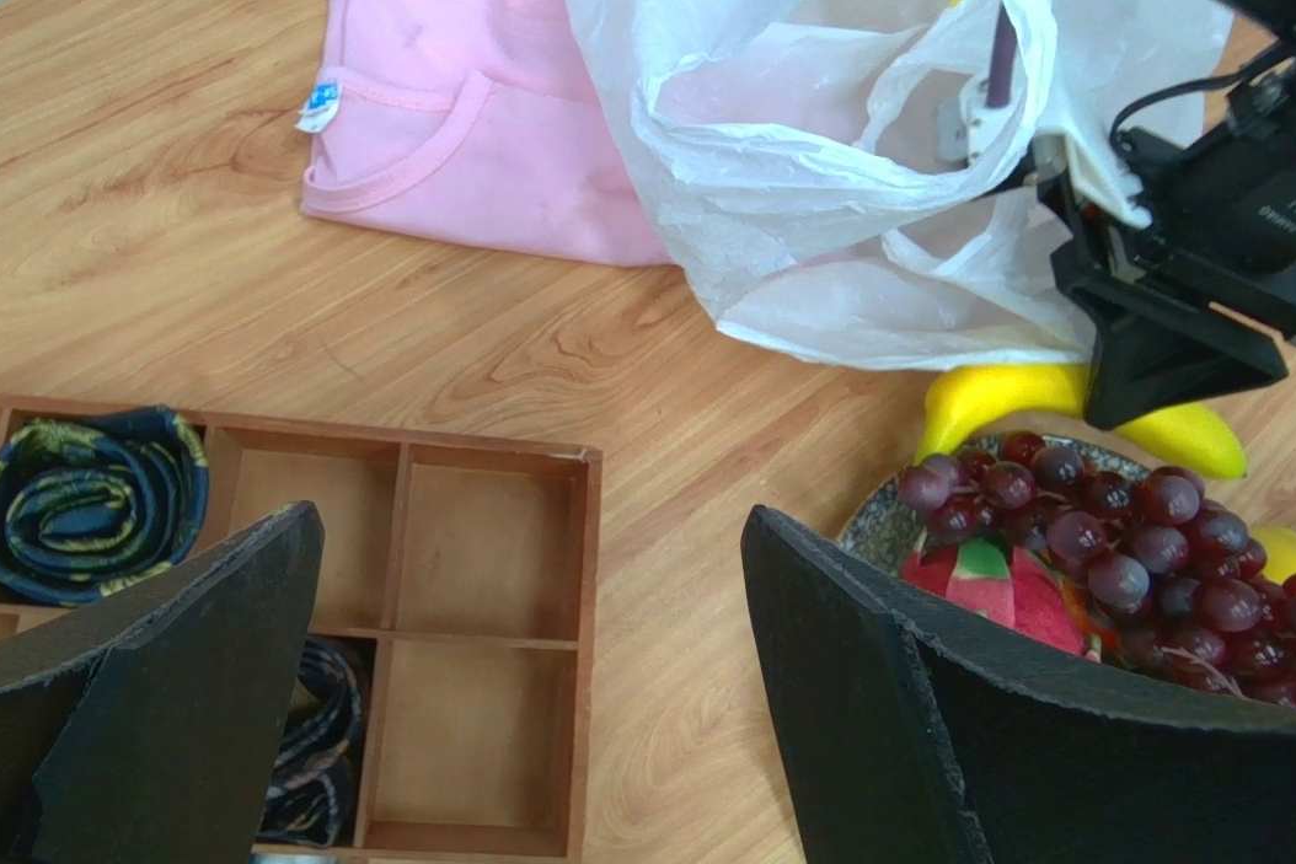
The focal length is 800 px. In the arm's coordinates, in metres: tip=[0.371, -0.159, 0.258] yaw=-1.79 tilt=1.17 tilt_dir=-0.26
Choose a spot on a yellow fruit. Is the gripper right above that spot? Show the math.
Yellow fruit: pixel (1182, 432)
Going straight down, the gripper lands at: (490, 616)
Error right in the picture ≈ 0.313 m
Error up in the picture ≈ 0.080 m
Picture right, in the arm's axes = (cos(yaw), sin(yaw)) = (cos(-1.79), sin(-1.79)) = (-0.217, -0.976)
Picture up, in the arm's axes = (-sin(yaw), cos(yaw)) = (0.976, -0.217)
Move = error right × picture right + error up × picture up = 0.313 × (-0.217, -0.976) + 0.080 × (0.976, -0.217) = (0.010, -0.323) m
New position = tip + move = (0.371, -0.159) + (0.010, -0.323) = (0.381, -0.482) m
Distance to move = √(0.010² + (-0.323)²) = 0.323 m
Lined up (within 0.02 m)? 0.323 ≥ 0.02, so no
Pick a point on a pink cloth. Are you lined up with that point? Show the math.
Pink cloth: pixel (466, 159)
Going straight down, the gripper lands at: (490, 616)
Error right in the picture ≈ -0.018 m
Error up in the picture ≈ 0.234 m
Picture right, in the arm's axes = (cos(yaw), sin(yaw)) = (cos(-1.79), sin(-1.79)) = (-0.217, -0.976)
Picture up, in the arm's axes = (-sin(yaw), cos(yaw)) = (0.976, -0.217)
Move = error right × picture right + error up × picture up = -0.018 × (-0.217, -0.976) + 0.234 × (0.976, -0.217) = (0.232, -0.033) m
New position = tip + move = (0.371, -0.159) + (0.232, -0.033) = (0.603, -0.192) m
Distance to move = √(0.232² + (-0.033)²) = 0.234 m
Lined up (within 0.02 m)? 0.234 ≥ 0.02, so no
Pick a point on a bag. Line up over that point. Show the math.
Bag: pixel (772, 79)
Going straight down, the gripper lands at: (490, 616)
Error right in the picture ≈ 0.151 m
Error up in the picture ≈ 0.293 m
Picture right, in the arm's axes = (cos(yaw), sin(yaw)) = (cos(-1.79), sin(-1.79)) = (-0.217, -0.976)
Picture up, in the arm's axes = (-sin(yaw), cos(yaw)) = (0.976, -0.217)
Move = error right × picture right + error up × picture up = 0.151 × (-0.217, -0.976) + 0.293 × (0.976, -0.217) = (0.253, -0.211) m
New position = tip + move = (0.371, -0.159) + (0.253, -0.211) = (0.624, -0.370) m
Distance to move = √(0.253² + (-0.211)²) = 0.329 m
Already lined up (within 0.02 m)? 0.329 ≥ 0.02, so no
